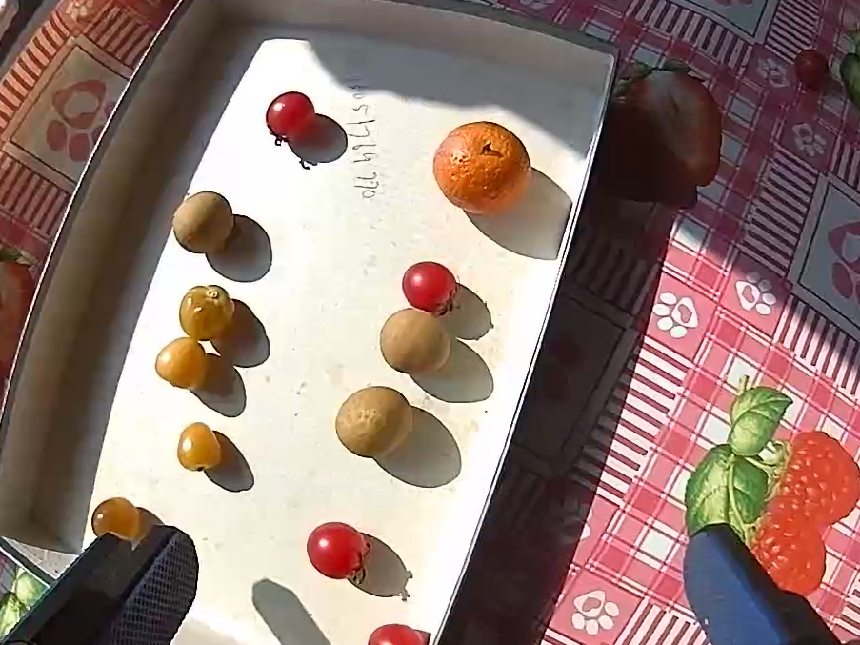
Can you estimate how wide the orange mandarin actually is? I need it in mm. 36 millimetres.
Depth reading at the shallow white box? I need it in mm. 237 millimetres.
What is the true 3D distance from the shallow white box at (188,19) to the orange mandarin at (480,167)? I need it in mm. 175 millimetres.
